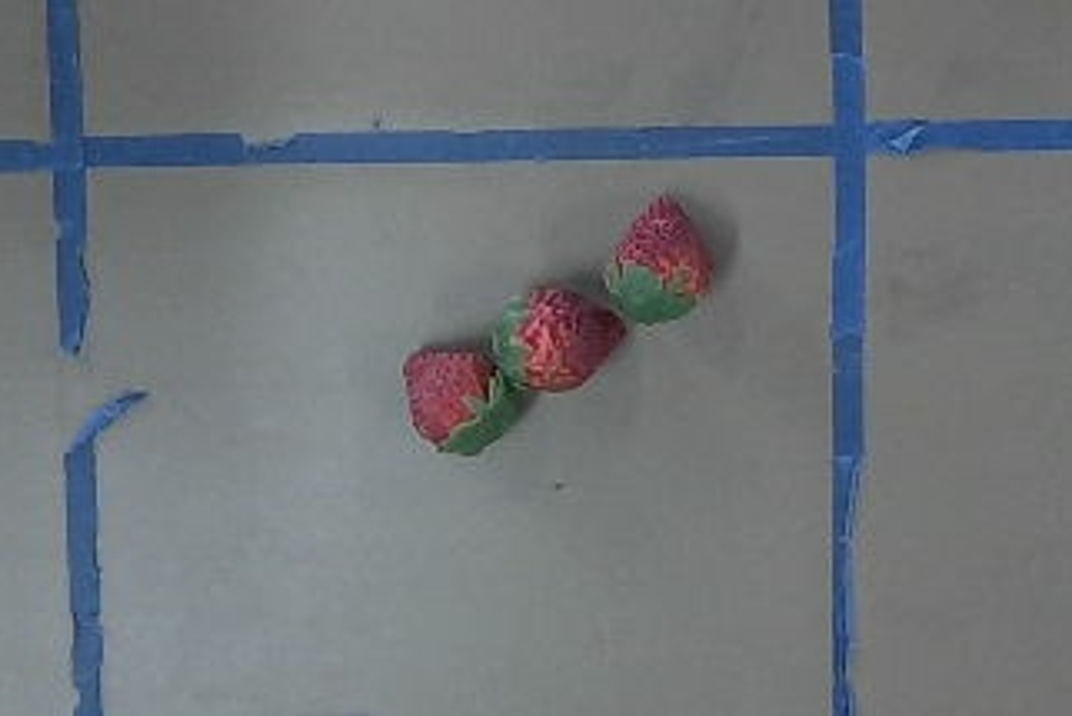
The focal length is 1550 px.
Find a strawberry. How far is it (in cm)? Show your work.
Position in the image: (660, 271)
Endpoints: (620, 307), (695, 231)
Apparent size = √((695 - 620)² + (307 - 231)²) = 107 px
Real size ≈ 3.2 cm
Distance = focal length · real size / apparent size = 1550 · 3.2 / 107 = 46.4 cm
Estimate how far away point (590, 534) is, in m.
0.49
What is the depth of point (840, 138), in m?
0.48
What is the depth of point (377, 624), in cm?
49.5
